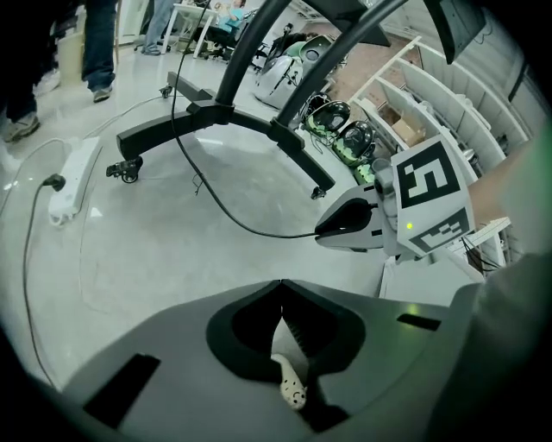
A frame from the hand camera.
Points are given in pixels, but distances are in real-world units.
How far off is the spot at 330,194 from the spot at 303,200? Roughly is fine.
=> 291 mm
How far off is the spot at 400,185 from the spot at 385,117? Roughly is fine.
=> 2725 mm
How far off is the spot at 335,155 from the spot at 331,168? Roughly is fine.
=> 445 mm
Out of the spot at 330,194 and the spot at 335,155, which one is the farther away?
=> The spot at 335,155
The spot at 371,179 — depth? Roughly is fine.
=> 1152 mm
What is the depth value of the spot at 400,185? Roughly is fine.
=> 107 mm
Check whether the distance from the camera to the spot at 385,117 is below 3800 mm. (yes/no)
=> Yes
